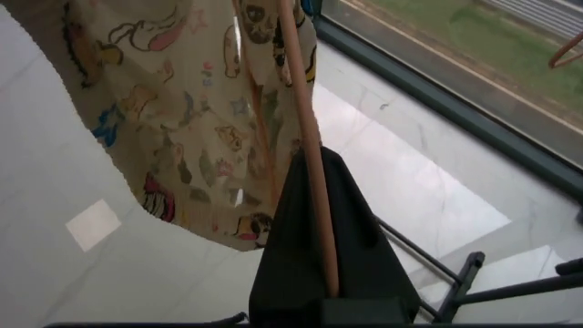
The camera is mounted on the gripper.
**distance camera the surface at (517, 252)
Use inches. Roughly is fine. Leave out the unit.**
40

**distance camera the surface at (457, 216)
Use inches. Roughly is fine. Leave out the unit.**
42

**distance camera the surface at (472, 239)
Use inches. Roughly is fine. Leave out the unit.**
41

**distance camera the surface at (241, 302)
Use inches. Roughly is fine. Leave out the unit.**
37

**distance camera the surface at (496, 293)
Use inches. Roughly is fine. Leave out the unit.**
28

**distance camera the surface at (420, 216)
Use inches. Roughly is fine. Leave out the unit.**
42

